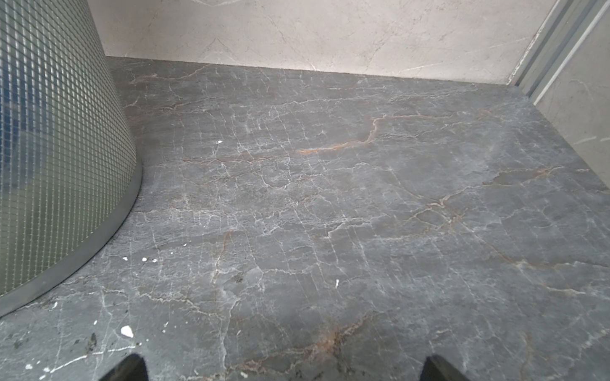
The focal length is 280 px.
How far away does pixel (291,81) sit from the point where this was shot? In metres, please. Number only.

0.378

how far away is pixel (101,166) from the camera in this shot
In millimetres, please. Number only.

182

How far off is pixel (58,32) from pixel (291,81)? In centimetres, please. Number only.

26.5

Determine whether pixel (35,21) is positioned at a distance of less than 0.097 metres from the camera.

No

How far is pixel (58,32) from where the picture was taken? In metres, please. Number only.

0.142

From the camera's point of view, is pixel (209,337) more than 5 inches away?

Yes

